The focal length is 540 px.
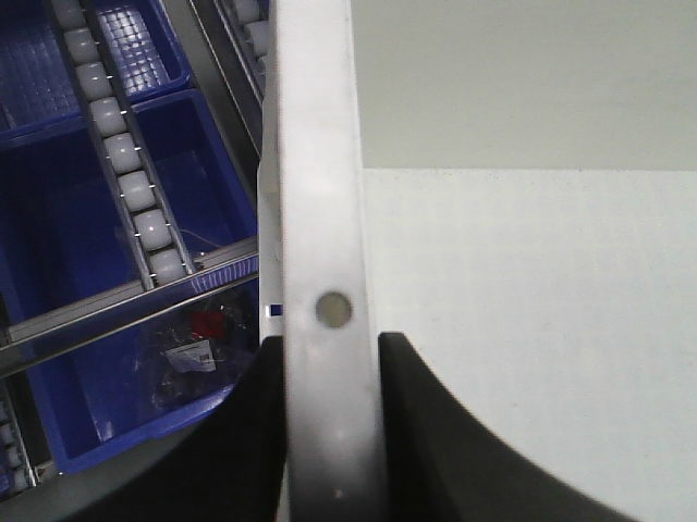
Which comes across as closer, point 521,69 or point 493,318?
point 521,69

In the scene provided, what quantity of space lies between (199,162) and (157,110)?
5.96 inches

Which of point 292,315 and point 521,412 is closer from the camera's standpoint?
point 292,315

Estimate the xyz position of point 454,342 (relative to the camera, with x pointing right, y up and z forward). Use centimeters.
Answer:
(6.7, -6.0, 30.2)

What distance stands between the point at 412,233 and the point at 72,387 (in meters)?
0.74

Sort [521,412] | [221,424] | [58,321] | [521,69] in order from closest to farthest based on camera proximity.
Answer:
[221,424], [521,69], [521,412], [58,321]

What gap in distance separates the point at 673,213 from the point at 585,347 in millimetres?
116

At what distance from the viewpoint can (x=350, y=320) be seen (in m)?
0.09

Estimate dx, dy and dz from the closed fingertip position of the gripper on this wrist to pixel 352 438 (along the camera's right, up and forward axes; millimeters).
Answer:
(2, -4, -31)

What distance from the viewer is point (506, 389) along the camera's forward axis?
0.30m

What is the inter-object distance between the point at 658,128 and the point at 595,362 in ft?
0.47

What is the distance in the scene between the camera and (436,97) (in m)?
0.25

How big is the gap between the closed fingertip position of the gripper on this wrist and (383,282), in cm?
20.6

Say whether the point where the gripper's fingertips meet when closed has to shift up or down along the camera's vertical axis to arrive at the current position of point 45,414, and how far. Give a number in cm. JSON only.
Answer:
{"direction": "down", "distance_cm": 21.5}

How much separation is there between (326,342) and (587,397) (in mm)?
271

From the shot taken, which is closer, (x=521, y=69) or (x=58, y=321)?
(x=521, y=69)

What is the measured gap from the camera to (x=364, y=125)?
0.30 m

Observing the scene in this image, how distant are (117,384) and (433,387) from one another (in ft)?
3.00

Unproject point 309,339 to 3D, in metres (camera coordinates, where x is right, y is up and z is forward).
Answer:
(-0.005, -0.018, 0.092)

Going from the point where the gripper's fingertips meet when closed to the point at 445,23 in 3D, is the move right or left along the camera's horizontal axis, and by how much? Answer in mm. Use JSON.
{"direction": "right", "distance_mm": 44}

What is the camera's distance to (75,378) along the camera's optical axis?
87.0 centimetres

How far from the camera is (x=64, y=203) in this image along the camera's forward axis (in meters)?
0.94

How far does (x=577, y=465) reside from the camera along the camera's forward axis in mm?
302

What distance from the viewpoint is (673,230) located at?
13.85 inches

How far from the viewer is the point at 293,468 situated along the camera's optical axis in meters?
0.09

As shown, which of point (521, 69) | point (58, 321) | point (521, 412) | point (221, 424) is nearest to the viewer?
point (221, 424)

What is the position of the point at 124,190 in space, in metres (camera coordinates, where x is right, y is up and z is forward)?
(-0.174, 0.037, 0.441)
